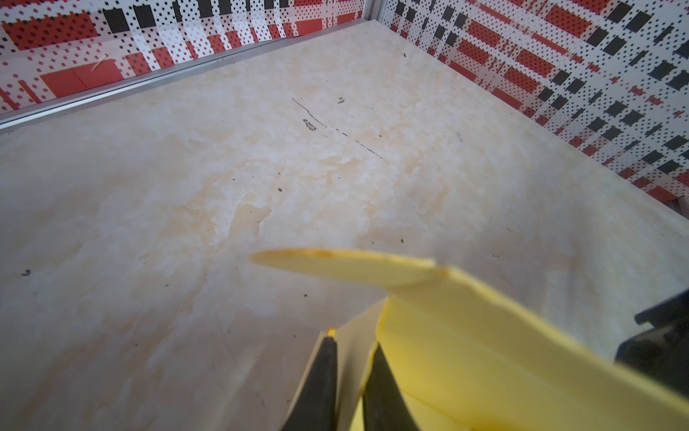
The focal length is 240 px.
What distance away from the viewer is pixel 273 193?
0.245 m

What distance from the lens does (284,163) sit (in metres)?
0.268

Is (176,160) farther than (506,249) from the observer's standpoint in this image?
No

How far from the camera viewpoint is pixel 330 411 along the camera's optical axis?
2.51 inches

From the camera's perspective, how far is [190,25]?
0.339 meters

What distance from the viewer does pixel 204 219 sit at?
21.3 cm

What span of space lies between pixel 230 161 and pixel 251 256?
108 mm

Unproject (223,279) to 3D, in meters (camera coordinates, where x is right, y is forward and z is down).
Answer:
(-0.100, 0.191, 0.049)

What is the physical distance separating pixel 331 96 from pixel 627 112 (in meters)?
0.547

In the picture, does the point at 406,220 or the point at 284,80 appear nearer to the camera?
the point at 406,220

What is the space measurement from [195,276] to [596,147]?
0.720 metres

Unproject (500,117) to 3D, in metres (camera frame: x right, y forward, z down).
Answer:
(0.277, 0.448, -0.163)

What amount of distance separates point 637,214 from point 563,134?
20.1 cm

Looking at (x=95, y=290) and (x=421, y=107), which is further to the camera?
(x=421, y=107)

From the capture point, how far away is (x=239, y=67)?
13.29 inches

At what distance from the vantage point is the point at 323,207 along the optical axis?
25.0cm

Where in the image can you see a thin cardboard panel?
(465, 354)

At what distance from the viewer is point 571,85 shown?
1.538ft
